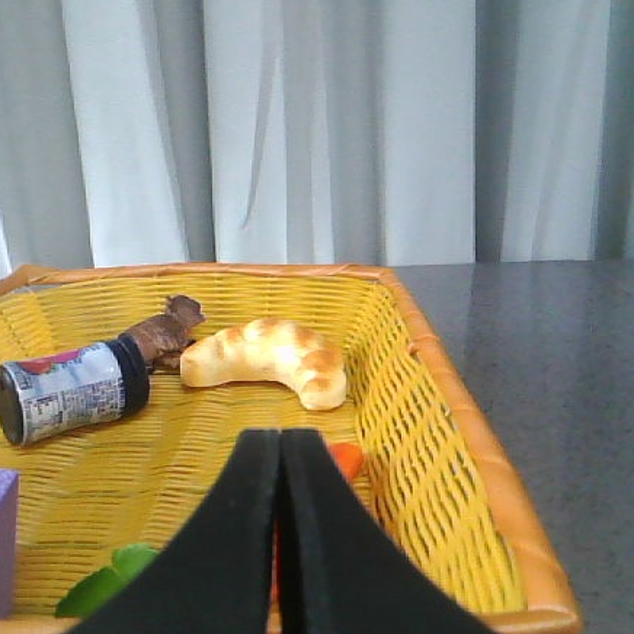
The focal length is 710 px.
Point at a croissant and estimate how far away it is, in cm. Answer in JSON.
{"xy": [285, 352], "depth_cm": 46.1}
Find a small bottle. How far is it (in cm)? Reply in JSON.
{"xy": [45, 396], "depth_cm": 39.0}
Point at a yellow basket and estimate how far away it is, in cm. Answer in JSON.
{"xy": [111, 486], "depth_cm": 36.8}
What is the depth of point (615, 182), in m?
0.773
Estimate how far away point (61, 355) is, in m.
0.415
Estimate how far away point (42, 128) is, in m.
0.743
